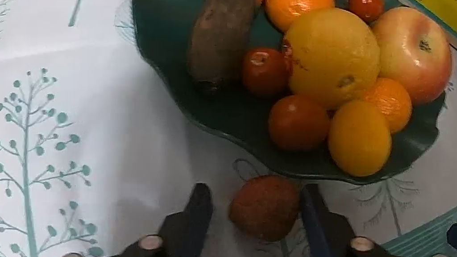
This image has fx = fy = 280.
Answer false or true: the lychee is to the right of the apple. Return JSON.
Answer: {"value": "false"}
With y measured upward from the image's bottom edge, is the y of the apple less than the y of the lychee? Return JSON.
Answer: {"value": "no"}
Hit the apple sideways toward the farthest side edge of the frame. Which way is that, left or right? Return JSON.
Answer: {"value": "left"}
Suppose the wrist-camera picture is spun 180 degrees. Of the lychee or the brown banana, which ends up closer to the image's bottom? Return JSON.
Answer: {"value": "the brown banana"}
